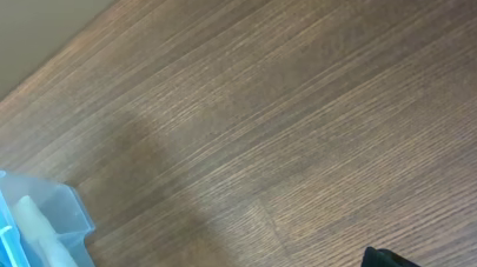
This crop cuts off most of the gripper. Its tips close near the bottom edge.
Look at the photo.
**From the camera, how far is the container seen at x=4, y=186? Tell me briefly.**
Approximately 31.1 centimetres.

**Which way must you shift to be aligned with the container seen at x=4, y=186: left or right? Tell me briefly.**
The container seen at x=4, y=186? left.

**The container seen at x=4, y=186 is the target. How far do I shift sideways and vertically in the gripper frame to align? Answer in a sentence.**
Go 14.9 centimetres left and 10.4 centimetres down.

